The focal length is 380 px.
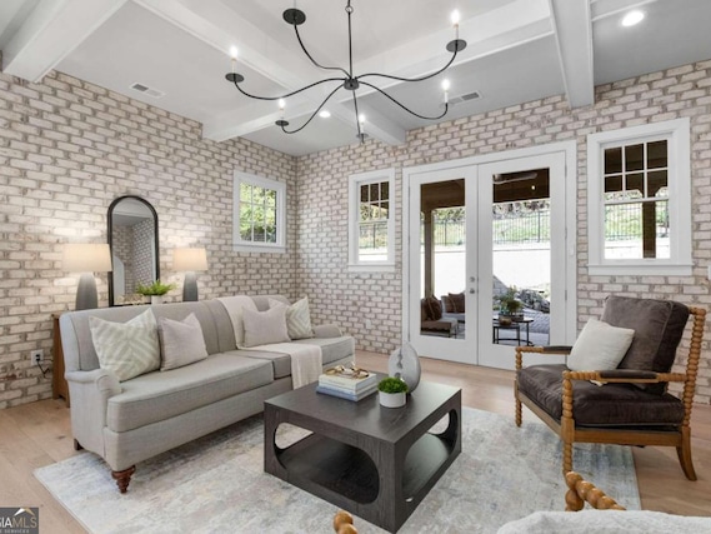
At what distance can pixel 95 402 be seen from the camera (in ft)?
7.06

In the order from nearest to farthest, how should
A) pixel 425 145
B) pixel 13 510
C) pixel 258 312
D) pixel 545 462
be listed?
pixel 13 510, pixel 545 462, pixel 258 312, pixel 425 145

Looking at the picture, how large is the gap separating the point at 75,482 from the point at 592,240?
14.8ft

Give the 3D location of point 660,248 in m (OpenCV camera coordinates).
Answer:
(2.87, -0.18, 3.53)

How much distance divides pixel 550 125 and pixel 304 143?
318cm

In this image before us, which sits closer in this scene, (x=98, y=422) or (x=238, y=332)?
(x=98, y=422)

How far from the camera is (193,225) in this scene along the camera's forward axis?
467 centimetres

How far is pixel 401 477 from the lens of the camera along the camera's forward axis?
5.61 ft

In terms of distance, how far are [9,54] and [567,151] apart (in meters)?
5.12

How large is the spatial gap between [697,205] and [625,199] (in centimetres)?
54

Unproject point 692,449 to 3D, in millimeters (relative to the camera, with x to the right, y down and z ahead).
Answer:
(2233, 1207, 2480)

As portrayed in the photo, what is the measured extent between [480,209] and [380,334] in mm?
2109

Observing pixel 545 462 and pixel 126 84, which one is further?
pixel 126 84

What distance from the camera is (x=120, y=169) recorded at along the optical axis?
3983mm

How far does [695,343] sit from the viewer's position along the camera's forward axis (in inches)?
84.7

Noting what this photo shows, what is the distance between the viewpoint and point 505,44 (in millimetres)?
2830

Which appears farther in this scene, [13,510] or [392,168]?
[392,168]

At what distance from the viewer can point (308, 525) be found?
68.4 inches

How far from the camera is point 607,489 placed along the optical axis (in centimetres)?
199

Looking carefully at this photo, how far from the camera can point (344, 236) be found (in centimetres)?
557

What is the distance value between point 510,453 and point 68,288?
13.2 ft

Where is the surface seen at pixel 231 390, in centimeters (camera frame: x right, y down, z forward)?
(-85, 85, 260)

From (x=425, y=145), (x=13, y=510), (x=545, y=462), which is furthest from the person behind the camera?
(x=425, y=145)
